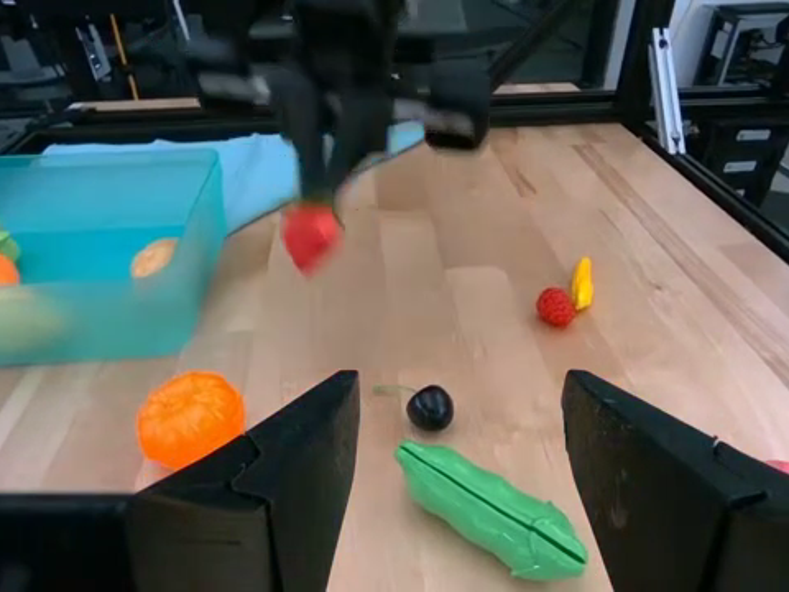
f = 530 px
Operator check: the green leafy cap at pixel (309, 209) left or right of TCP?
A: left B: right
A
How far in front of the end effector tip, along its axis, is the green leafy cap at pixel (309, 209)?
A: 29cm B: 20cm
B
